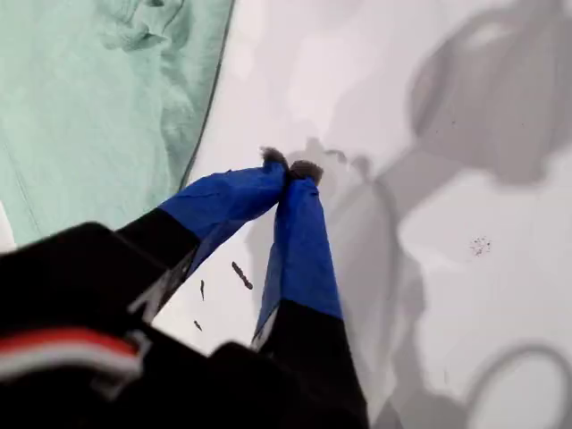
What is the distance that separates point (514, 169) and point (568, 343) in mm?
60

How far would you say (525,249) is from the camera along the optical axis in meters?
0.148

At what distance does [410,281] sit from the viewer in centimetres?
17.3

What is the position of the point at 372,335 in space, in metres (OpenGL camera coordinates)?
(0.038, -0.051, -0.186)

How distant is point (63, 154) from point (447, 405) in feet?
0.909

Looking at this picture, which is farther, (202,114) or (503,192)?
(202,114)

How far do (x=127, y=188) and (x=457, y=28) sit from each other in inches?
7.86

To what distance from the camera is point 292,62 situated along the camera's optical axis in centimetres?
18.6

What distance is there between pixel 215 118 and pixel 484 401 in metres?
0.168

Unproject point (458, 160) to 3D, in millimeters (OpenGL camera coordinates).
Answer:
(62, 19, -155)

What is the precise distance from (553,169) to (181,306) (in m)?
0.198

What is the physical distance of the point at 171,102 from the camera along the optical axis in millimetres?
226

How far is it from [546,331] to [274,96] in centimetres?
13.8

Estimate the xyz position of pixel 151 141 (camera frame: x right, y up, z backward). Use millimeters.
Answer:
(-74, 41, -246)

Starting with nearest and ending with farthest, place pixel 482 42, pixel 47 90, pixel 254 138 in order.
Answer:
pixel 482 42, pixel 254 138, pixel 47 90

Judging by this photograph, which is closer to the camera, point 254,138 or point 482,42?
point 482,42

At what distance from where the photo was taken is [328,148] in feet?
0.601

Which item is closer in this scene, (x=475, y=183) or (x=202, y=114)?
(x=475, y=183)

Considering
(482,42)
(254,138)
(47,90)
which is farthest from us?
(47,90)

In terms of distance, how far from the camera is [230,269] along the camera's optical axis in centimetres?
22.8

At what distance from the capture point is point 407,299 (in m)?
0.174

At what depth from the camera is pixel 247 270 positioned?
0.221m

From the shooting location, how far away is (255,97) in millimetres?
201
